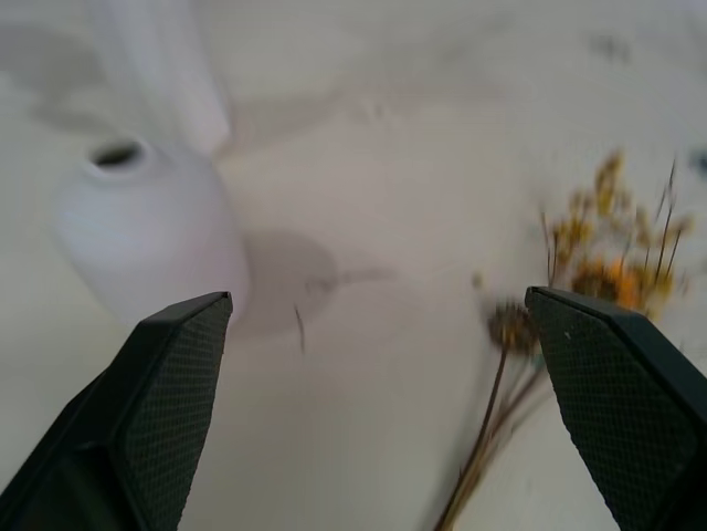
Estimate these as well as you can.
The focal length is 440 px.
Query: I want to know how far the sprig located at (x=601, y=276) is from the camera. Measure in mm. Format: JSON
Result: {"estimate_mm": 251}
Query: I want to know how far the spot at (x=572, y=399) is from the camera. Measure in mm. Format: JSON
Result: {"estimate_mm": 85}
Query: I want to know how far the spot at (x=66, y=410) is from the camera. Measure in mm. Format: JSON
Result: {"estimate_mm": 62}
Query: I want to know how far the spot at (x=598, y=466) is from the camera. Measure in mm. Format: JSON
Result: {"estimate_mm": 76}
Query: I want to know how far the spot at (x=603, y=201) is from the camera. Measure in mm. Format: JSON
Result: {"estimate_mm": 296}
Query: I want to know how far the spot at (x=702, y=170) is from the camera. Measure in mm. Format: JSON
Result: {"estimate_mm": 318}
Query: Is the spot at (x=507, y=311) at less than 120 mm from the camera? Format: JSON
Result: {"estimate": false}
Query: Tell me the distance between the camera and the spot at (x=149, y=438). Measure in mm. Format: JSON
Result: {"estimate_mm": 63}
